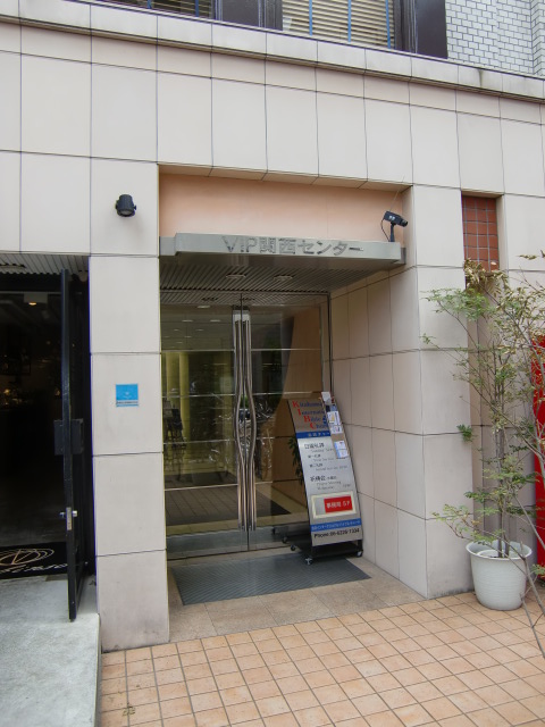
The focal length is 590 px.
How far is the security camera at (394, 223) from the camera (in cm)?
428.8
